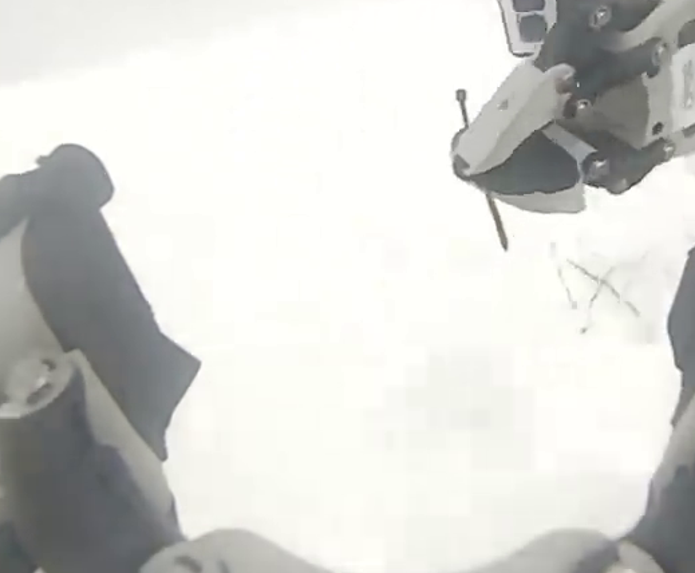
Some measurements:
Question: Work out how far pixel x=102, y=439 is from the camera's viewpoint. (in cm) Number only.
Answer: 8.3

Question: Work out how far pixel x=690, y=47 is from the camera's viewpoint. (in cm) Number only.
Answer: 19.7

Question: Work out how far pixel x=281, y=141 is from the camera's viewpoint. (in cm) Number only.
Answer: 54.9

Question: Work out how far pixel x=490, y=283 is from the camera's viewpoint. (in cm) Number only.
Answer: 49.6

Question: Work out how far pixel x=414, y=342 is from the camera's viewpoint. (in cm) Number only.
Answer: 46.5

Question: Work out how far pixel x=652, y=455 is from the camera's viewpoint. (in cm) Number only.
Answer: 43.9

